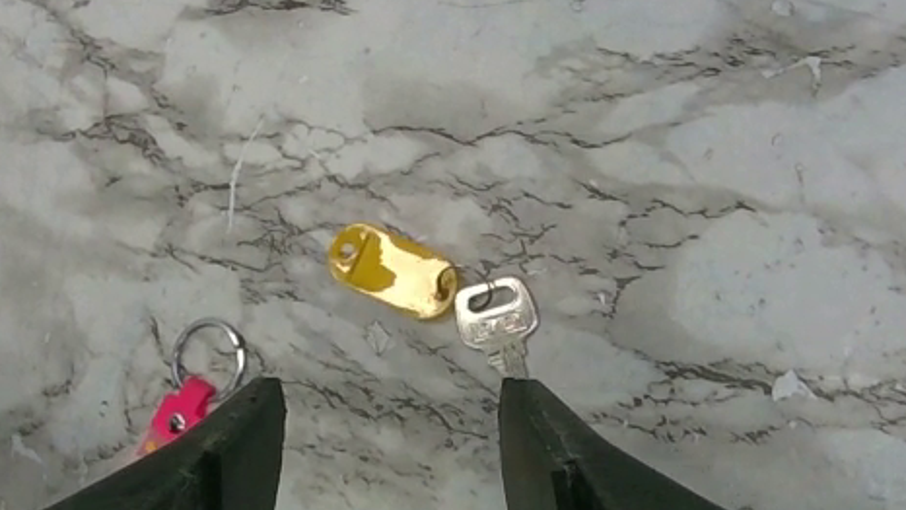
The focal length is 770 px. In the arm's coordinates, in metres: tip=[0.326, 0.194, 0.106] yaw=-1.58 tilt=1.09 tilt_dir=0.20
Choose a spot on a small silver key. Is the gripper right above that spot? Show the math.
Small silver key: at (496, 331)
Going straight down, the gripper lands at: (506, 404)
Offset right in the picture ≈ -0.001 m
Offset up in the picture ≈ 0.022 m
Picture right, in the arm's axes = (cos(yaw), sin(yaw)) = (cos(-1.58), sin(-1.58)) = (-0.009, -1.000)
Picture up, in the arm's axes = (-sin(yaw), cos(yaw)) = (1.000, -0.009)
Move = offset right * picture right + offset up * picture up = -0.001 * (-0.009, -1.000) + 0.022 * (1.000, -0.009) = (0.022, 0.001) m
Target = tip + move = (0.326, 0.194) + (0.022, 0.001) = (0.348, 0.195) m
Distance to move = sqrt(0.022^2 + 0.001^2) = 0.022 m
Lined up (within 0.02 m)? 0.022 >= 0.02, so no
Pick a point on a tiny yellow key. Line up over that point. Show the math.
Tiny yellow key: at (385, 265)
Going straight down, the gripper lands at: (506, 404)
Offset right in the picture ≈ -0.037 m
Offset up in the picture ≈ 0.046 m
Picture right, in the arm's axes = (cos(yaw), sin(yaw)) = (cos(-1.58), sin(-1.58)) = (-0.009, -1.000)
Picture up, in the arm's axes = (-sin(yaw), cos(yaw)) = (1.000, -0.009)
Move = offset right * picture right + offset up * picture up = -0.037 * (-0.009, -1.000) + 0.046 * (1.000, -0.009) = (0.046, 0.037) m
Target = tip + move = (0.326, 0.194) + (0.046, 0.037) = (0.372, 0.231) m
Distance to move = sqrt(0.046^2 + 0.037^2) = 0.059 m
Lined up to begin with (within 0.02 m)? 0.059 >= 0.02, so no
